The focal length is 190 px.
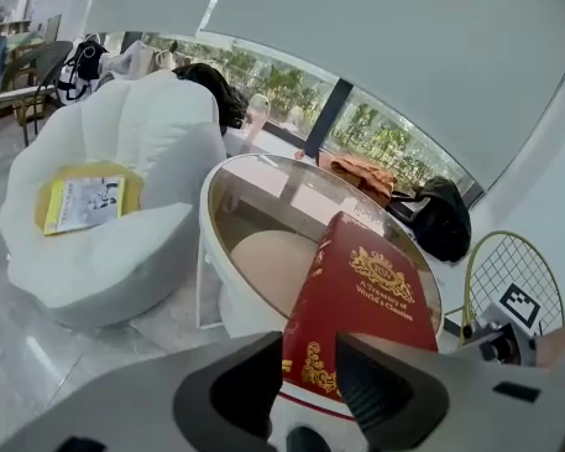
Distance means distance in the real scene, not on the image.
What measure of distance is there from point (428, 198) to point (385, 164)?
0.42 m

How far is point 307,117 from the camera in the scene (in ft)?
3.82

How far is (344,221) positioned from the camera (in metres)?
0.27

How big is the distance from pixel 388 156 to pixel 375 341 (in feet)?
3.90

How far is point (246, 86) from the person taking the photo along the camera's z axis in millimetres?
1205

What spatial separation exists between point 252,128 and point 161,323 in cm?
79.3

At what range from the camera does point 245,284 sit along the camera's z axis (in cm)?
19.2

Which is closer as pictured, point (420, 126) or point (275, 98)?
point (420, 126)

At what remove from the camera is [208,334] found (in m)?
0.50

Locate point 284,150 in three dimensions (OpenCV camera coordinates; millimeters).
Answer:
(7, -353, 854)

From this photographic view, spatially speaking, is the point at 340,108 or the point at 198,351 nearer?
the point at 198,351

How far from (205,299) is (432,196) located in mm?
883

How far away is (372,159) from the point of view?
1029mm

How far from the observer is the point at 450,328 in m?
0.80

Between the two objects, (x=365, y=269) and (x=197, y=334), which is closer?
(x=365, y=269)

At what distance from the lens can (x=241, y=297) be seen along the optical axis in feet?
0.61

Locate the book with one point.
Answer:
(359,291)

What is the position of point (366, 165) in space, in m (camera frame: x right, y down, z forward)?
(0.365, -0.277, 0.763)
